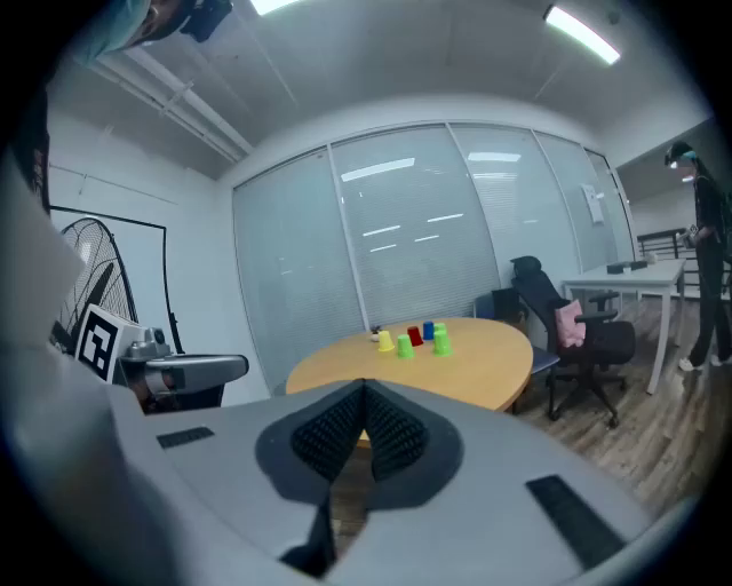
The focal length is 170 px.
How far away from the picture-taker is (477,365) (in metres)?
0.44

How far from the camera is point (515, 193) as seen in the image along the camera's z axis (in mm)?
1103

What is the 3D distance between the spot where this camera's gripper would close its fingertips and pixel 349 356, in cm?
69.9

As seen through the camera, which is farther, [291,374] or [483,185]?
[483,185]

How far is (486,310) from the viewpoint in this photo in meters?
1.08

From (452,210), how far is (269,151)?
6.073 feet

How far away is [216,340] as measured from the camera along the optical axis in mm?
1105

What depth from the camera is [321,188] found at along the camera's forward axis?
50.42 inches

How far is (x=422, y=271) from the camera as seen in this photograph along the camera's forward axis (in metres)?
1.23

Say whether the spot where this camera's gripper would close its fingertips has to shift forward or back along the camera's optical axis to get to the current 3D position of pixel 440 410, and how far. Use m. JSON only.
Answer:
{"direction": "back", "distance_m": 0.037}

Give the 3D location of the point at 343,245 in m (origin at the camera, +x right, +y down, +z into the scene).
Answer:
(-0.194, -0.361, 1.277)

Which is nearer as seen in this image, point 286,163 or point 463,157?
point 463,157

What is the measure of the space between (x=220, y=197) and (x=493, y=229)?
2.64 m

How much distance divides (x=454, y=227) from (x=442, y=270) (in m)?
0.35

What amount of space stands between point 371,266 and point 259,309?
104.8 cm

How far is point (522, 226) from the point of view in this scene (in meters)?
1.11

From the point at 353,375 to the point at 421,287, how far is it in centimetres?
86.6

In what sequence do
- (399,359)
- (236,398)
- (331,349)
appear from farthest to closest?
(236,398), (331,349), (399,359)

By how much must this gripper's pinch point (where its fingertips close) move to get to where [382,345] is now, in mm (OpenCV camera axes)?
(65, 176, 633)

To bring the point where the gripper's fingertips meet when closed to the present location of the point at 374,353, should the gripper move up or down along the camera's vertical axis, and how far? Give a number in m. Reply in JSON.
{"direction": "down", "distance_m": 0.211}

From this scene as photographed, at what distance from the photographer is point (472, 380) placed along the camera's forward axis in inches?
14.78

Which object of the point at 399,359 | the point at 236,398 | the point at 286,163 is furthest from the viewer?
the point at 286,163

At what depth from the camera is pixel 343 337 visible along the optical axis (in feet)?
4.26

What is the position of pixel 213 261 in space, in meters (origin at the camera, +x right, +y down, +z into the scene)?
(-1.344, -0.272, 1.178)

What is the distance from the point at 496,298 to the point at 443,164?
45.31 inches

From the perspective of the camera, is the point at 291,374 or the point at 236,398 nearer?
the point at 291,374

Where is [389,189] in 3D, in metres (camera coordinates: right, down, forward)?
(0.157, -0.809, 1.226)
